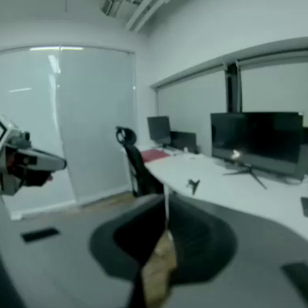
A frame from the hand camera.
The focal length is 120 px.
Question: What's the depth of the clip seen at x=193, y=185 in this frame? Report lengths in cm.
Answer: About 75.0 cm

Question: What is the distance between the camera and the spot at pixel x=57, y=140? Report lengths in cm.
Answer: About 151.3 cm

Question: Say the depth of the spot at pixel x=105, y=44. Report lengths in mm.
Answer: About 1432 mm

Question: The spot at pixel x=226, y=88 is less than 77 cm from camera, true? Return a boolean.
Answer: False

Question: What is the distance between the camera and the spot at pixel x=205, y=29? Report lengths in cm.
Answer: About 82.6 cm

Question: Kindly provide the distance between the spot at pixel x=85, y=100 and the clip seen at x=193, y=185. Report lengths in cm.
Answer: About 180.3 cm

